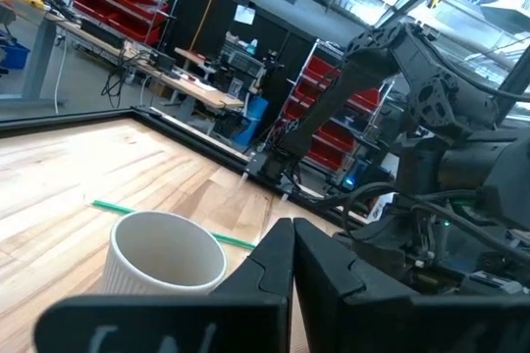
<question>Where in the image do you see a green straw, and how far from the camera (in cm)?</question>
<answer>(110, 207), 41.6cm</answer>
